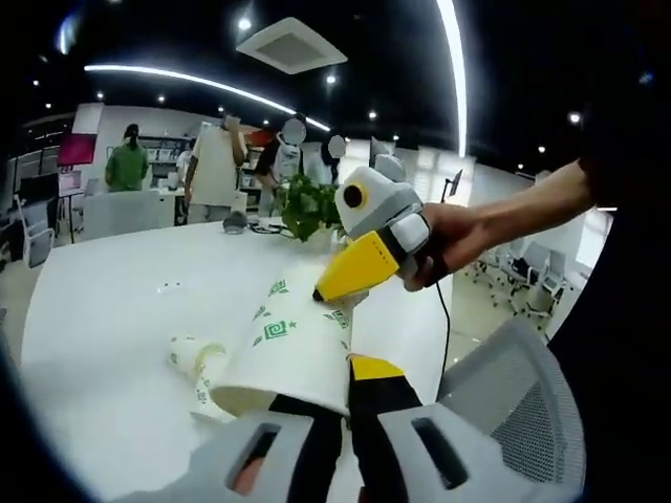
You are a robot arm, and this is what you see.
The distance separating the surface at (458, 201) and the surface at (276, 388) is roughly 19.1 feet.
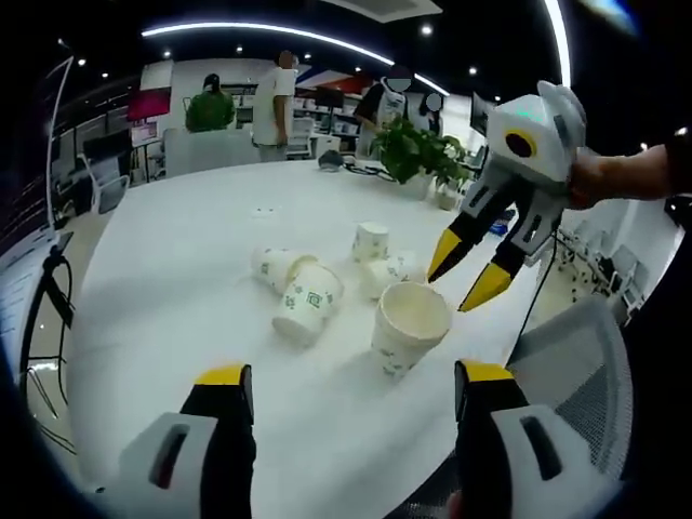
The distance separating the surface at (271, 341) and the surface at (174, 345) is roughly 0.5 feet.
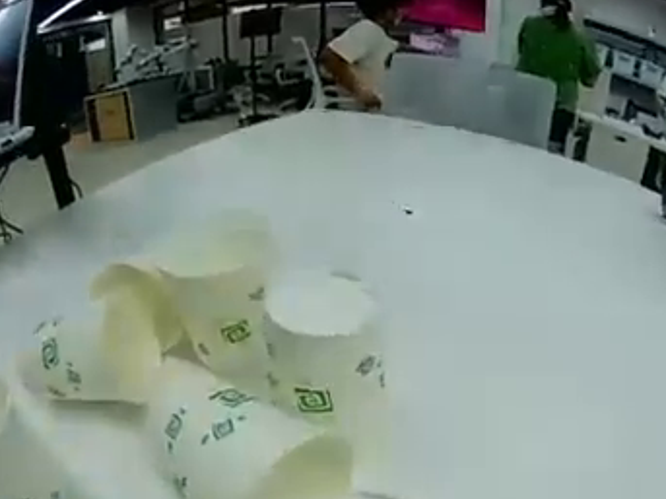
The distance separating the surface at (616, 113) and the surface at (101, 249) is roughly 15.3 feet.
